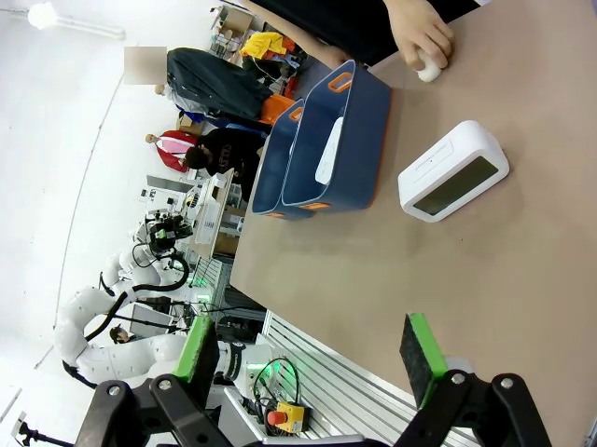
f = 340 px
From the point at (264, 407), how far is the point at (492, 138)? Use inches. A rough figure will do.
The estimated distance from the point at (492, 138) to the point at (264, 407) is 39in.
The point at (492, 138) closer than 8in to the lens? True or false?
False.
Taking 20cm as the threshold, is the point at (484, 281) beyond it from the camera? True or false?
True.
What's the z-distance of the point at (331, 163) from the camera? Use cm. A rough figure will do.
The camera is separated from the point at (331, 163) by 61cm.
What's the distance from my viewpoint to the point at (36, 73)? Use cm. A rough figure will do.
From the lens, the point at (36, 73) is about 343cm away.
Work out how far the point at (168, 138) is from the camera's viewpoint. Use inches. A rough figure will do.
The z-distance from the camera to the point at (168, 138) is 181in.
